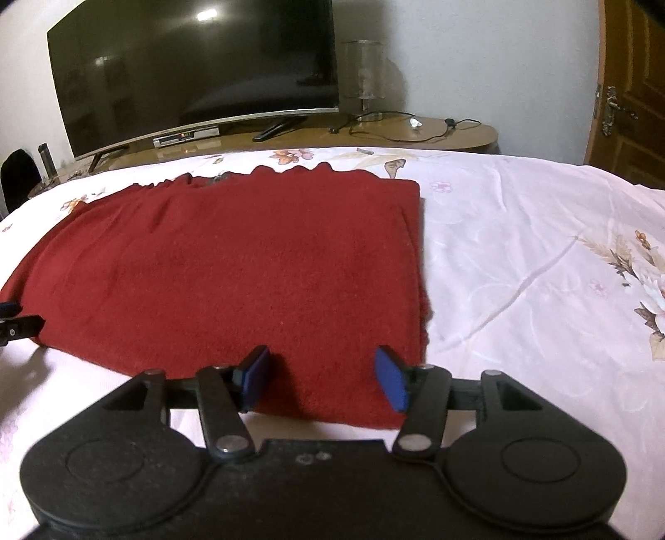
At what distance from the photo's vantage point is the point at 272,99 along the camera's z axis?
2.563 feet

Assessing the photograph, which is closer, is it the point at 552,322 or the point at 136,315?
the point at 552,322

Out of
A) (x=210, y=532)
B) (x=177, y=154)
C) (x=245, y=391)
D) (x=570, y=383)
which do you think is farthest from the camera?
(x=177, y=154)

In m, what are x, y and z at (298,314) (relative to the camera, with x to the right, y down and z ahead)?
(-0.014, 0.020, 0.171)

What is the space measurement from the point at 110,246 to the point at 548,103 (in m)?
1.261

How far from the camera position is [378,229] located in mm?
217

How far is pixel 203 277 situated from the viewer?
19.8 centimetres

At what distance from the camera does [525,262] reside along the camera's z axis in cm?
20.4

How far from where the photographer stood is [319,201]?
0.252 m

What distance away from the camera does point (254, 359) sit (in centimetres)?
11.5

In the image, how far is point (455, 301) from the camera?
0.182 m

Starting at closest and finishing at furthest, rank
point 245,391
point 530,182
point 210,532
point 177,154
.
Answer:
point 210,532, point 245,391, point 530,182, point 177,154

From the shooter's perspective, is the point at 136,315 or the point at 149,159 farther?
the point at 149,159

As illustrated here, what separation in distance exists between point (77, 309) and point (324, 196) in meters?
0.227

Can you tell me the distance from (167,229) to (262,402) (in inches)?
7.37

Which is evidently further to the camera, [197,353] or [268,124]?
[268,124]

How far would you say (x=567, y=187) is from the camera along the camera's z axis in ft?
0.991

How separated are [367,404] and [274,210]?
17.4 cm

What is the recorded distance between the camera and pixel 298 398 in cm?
12.7

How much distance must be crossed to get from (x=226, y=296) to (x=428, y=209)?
0.193 metres

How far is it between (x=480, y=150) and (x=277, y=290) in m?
0.776

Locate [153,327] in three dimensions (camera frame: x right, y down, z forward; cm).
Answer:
(-10.7, 3.1, 17.2)

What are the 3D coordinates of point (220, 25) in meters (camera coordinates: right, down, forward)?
(-0.292, -0.718, 0.621)
